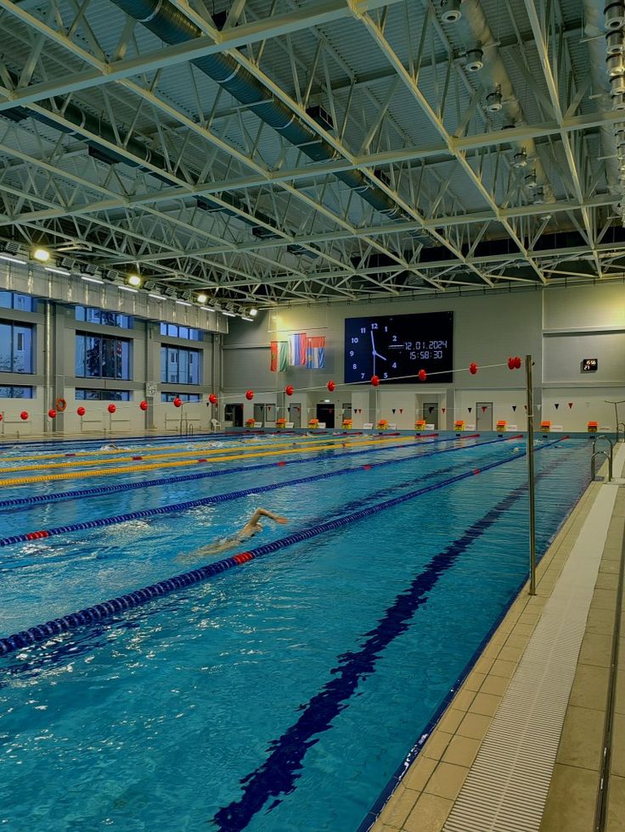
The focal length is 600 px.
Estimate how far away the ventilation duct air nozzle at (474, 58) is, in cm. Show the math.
Edge pixels: (474, 48), (474, 72)
Actual span ≈ 33.4 cm
Span in the image = 72 - 48 = 24 px
Distance = focal length · actual span / span in the image = 600 · 33.4 / 24 = 835.0 cm
